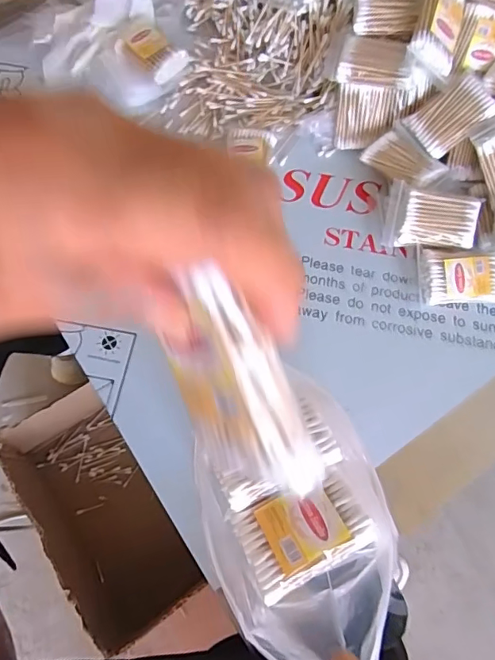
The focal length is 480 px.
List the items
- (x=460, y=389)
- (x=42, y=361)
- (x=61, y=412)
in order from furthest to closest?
(x=42, y=361) > (x=61, y=412) > (x=460, y=389)

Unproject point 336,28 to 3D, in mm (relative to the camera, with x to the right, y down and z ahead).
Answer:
(95, -322, 512)

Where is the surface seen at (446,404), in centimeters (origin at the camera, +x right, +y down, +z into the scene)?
(18.7, 7.0, 45.4)

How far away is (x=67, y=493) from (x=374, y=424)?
606 millimetres

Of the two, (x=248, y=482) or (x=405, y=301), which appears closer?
(x=248, y=482)

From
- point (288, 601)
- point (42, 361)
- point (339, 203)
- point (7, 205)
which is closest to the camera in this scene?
point (7, 205)

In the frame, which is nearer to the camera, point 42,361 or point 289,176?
point 289,176

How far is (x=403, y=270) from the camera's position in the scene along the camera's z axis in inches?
19.81

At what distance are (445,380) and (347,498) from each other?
225 mm

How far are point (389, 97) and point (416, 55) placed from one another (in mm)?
53

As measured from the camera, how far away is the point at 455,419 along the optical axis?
0.445 metres

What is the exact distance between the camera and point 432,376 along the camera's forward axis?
18.37 inches

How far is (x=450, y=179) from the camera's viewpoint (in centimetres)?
51.8

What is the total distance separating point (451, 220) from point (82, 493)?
715 millimetres

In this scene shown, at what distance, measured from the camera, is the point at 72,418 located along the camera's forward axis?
2.598ft

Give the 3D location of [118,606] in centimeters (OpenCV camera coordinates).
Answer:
(-20.6, 44.2, 77.9)

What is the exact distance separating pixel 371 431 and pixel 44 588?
2.133 feet

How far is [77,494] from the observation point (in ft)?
2.723

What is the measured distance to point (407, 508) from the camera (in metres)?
0.406

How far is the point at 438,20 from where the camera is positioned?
45.4 centimetres

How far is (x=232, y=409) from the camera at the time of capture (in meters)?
0.147

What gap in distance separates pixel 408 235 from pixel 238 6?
1.121 feet

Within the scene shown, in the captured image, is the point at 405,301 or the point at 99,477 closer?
the point at 405,301
